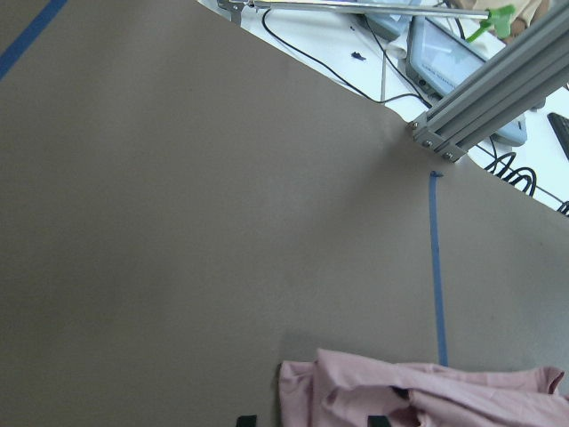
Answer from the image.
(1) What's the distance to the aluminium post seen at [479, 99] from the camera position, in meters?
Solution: ~0.424 meters
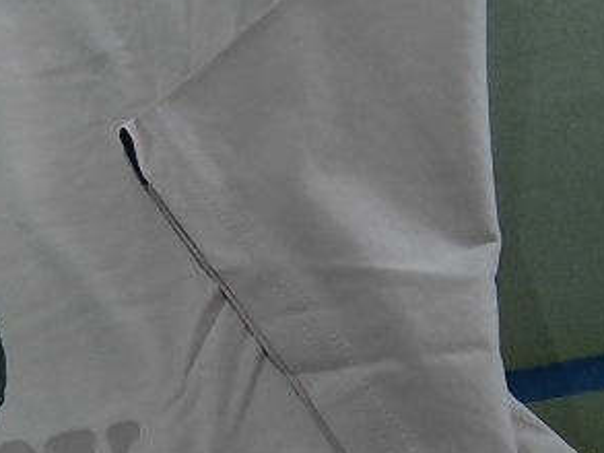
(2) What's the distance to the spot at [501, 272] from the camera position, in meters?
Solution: ~0.291 meters
